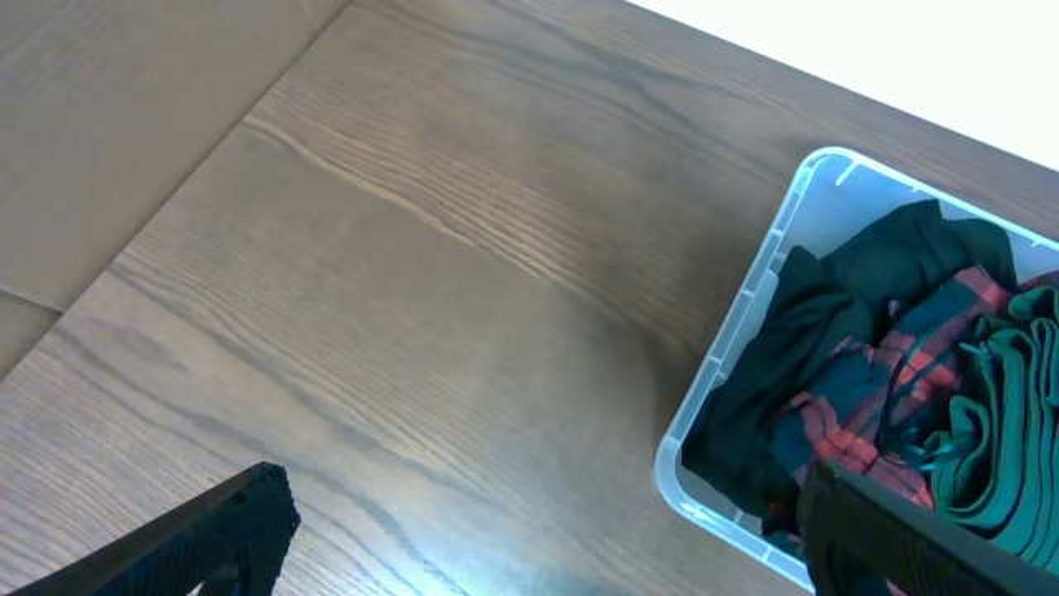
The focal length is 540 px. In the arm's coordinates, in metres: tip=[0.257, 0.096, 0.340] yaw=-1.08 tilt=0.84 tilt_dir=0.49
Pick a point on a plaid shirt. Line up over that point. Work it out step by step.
Plaid shirt: pixel (824, 427)
Going straight down, the gripper lands at: (528, 509)
Offset right in the picture ≈ 0.176 m
Offset up in the picture ≈ 0.045 m
Picture right, in the arm's axes = (cos(yaw), sin(yaw)) = (cos(-1.08), sin(-1.08)) = (0.471, -0.882)
Picture up, in the arm's axes = (-sin(yaw), cos(yaw)) = (0.882, 0.471)
Move = offset right * picture right + offset up * picture up = 0.176 * (0.471, -0.882) + 0.045 * (0.882, 0.471) = (0.123, -0.134) m
Goal = tip + move = (0.257, 0.096) + (0.123, -0.134) = (0.380, -0.038) m
Distance to move = sqrt(0.123^2 + (-0.134)^2) = 0.182 m
Already lined up (within 0.02 m)? 0.182 >= 0.02, so no
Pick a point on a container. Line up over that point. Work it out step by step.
Container: pixel (848, 189)
Going straight down, the gripper lands at: (528, 509)
Offset right in the picture ≈ 0.231 m
Offset up in the picture ≈ 0.219 m
Picture right, in the arm's axes = (cos(yaw), sin(yaw)) = (cos(-1.08), sin(-1.08)) = (0.471, -0.882)
Picture up, in the arm's axes = (-sin(yaw), cos(yaw)) = (0.882, 0.471)
Move = offset right * picture right + offset up * picture up = 0.231 * (0.471, -0.882) + 0.219 * (0.882, 0.471) = (0.302, -0.101) m
Goal = tip + move = (0.257, 0.096) + (0.302, -0.101) = (0.559, -0.005) m
Distance to move = sqrt(0.302^2 + (-0.101)^2) = 0.318 m
Already lined up (within 0.02 m)? 0.318 >= 0.02, so no
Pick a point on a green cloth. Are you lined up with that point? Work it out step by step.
Green cloth: pixel (839, 290)
Going straight down, the gripper lands at: (528, 509)
Offset right in the picture ≈ 0.205 m
Offset up in the picture ≈ 0.136 m
Picture right, in the arm's axes = (cos(yaw), sin(yaw)) = (cos(-1.08), sin(-1.08)) = (0.471, -0.882)
Picture up, in the arm's axes = (-sin(yaw), cos(yaw)) = (0.882, 0.471)
Move = offset right * picture right + offset up * picture up = 0.205 * (0.471, -0.882) + 0.136 * (0.882, 0.471) = (0.217, -0.117) m
Goal = tip + move = (0.257, 0.096) + (0.217, -0.117) = (0.474, -0.021) m
Distance to move = sqrt(0.217^2 + (-0.117)^2) = 0.247 m
Lined up (within 0.02 m)? 0.247 >= 0.02, so no
